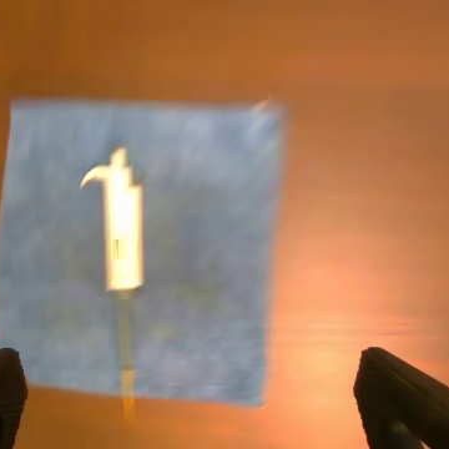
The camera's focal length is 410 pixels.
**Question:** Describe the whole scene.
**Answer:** A blue, roughly square cloth lies on a shiny orange-brown wooden surface, with a white, pipette-like tool resting on it. The tool's narrow end extends past the cloth's lower edge. Dark gripper fingers show at the lower left and lower right, and the picture is blurry.

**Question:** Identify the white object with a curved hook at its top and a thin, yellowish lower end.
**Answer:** It looks like a laboratory pipette.

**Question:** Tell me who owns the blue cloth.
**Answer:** I can't tell who owns the cloth from this photo.

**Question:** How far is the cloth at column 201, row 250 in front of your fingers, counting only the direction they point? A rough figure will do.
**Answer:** 0.30 meters.

